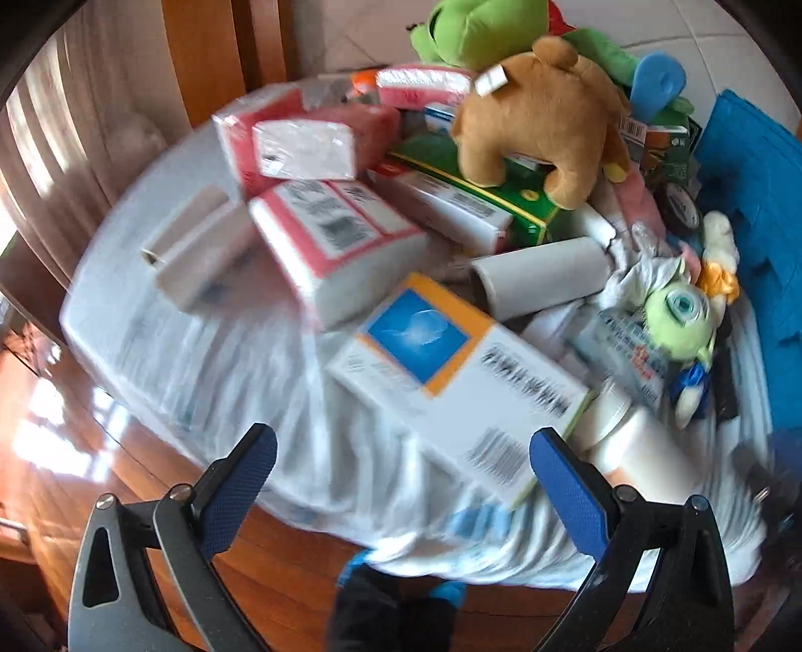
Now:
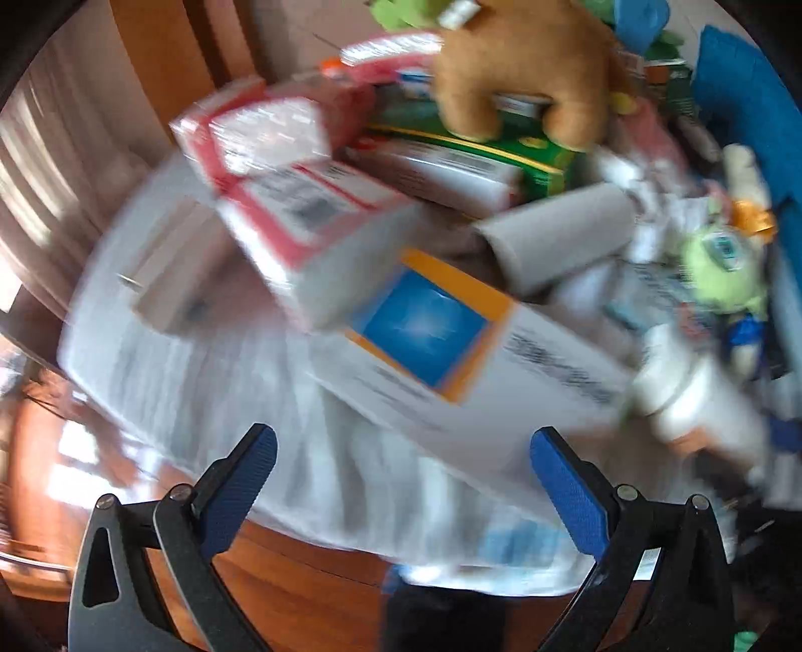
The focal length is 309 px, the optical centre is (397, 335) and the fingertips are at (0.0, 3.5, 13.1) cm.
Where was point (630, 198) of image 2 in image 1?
[607, 254]
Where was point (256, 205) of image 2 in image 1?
[287, 212]
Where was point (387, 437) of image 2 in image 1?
[378, 419]
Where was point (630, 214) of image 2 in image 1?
[605, 267]
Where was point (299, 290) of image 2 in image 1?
[319, 293]
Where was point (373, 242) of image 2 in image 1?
[386, 264]
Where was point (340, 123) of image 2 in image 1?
[368, 148]
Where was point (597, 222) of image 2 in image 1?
[575, 271]
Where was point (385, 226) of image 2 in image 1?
[397, 251]
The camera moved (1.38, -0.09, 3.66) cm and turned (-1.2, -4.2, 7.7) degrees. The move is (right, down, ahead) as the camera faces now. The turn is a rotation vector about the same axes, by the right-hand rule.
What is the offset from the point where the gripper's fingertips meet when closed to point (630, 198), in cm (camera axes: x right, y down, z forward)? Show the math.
In image 1: (607, 254)
Lens distortion: too large to triangulate
Estimated depth ≈ 14.2 cm
Right of the camera ≈ 15.0 cm
Down from the camera ≈ -8.8 cm
From the fingertips = (right, down, depth) − fingertips = (15.0, -8.8, 14.2) − (0.0, 3.5, 13.1) = (15.0, -12.3, 1.1) cm
If I closed now, would that point be between the fingertips? no
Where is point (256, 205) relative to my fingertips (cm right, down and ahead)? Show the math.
In image 1: (287, 212)
Lens distortion: too large to triangulate
Estimated depth ≈ 16.5 cm
Right of the camera ≈ -8.8 cm
Down from the camera ≈ -8.1 cm
From the fingertips = (right, down, depth) − fingertips = (-8.8, -8.1, 16.5) − (0.0, 3.5, 13.1) = (-8.8, -11.6, 3.4) cm
If I closed now, would that point be between the fingertips? no
